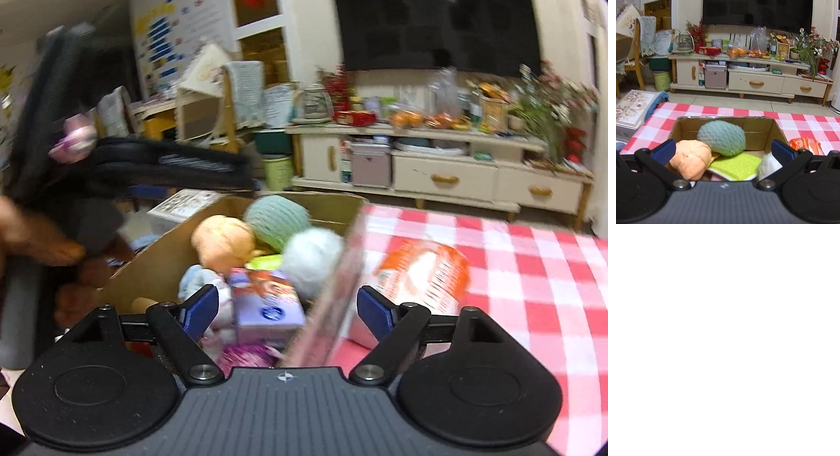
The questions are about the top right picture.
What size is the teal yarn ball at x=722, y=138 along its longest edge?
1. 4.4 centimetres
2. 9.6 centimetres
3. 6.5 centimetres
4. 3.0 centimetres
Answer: 2. 9.6 centimetres
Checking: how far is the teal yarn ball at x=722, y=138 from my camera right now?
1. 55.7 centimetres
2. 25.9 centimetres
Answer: 2. 25.9 centimetres
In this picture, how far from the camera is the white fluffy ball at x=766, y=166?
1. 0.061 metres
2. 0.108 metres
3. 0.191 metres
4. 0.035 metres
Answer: 3. 0.191 metres
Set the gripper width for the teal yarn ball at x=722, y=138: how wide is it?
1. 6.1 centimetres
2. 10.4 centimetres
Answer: 1. 6.1 centimetres
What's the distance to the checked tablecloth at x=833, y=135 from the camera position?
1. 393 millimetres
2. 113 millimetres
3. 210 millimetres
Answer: 1. 393 millimetres
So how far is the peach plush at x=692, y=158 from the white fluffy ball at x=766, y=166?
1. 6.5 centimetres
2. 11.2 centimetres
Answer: 2. 11.2 centimetres
